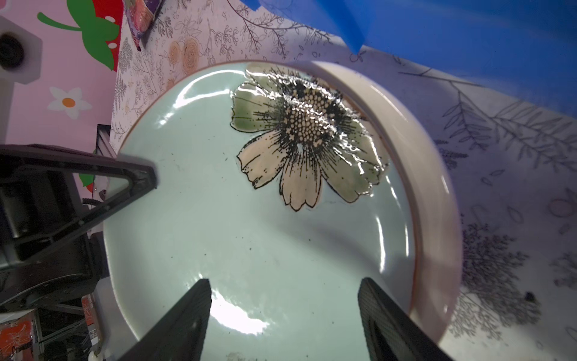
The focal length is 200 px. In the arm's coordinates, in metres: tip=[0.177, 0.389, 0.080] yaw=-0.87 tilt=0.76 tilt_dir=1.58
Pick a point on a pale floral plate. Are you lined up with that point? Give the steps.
Pale floral plate: pixel (301, 198)
Where the gripper would land if lowered vertically: (317, 264)
Gap right in the image ~ -0.009 m
Gap up in the image ~ 0.038 m
Image right, in the arm's axes = (cos(yaw), sin(yaw)) = (cos(-0.87), sin(-0.87)) = (0.645, -0.764)
Image up, in the arm's axes = (-sin(yaw), cos(yaw)) = (0.764, 0.645)
Move = gap right * image right + gap up * image up = -0.009 * (0.645, -0.764) + 0.038 * (0.764, 0.645) = (0.023, 0.031) m
Goal = tip + move = (0.177, 0.389) + (0.023, 0.031) = (0.200, 0.420) m
Distance to move = sqrt(0.023**2 + 0.031**2) = 0.039 m
Lined up (within 0.02 m)? 0.039 >= 0.02, so no
